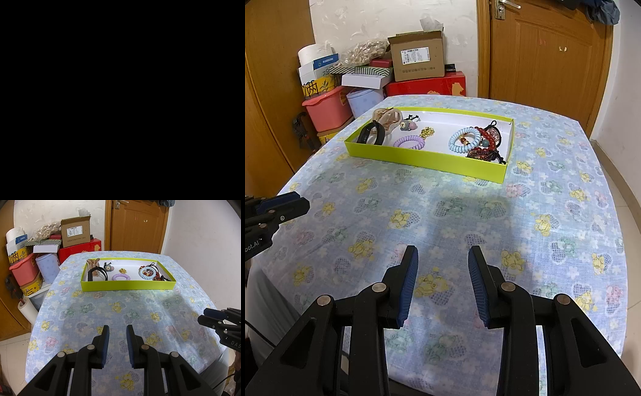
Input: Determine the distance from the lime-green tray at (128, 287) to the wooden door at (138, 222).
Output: 1.123 m.
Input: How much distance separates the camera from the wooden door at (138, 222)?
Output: 0.925 m.
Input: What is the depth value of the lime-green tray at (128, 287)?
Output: 0.264 m.
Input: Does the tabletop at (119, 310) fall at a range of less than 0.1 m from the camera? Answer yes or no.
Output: No.
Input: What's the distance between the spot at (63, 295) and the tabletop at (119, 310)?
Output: 0.160 m.
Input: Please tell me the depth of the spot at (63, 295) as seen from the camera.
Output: 0.240 m.
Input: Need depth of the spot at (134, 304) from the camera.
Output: 0.237 m.
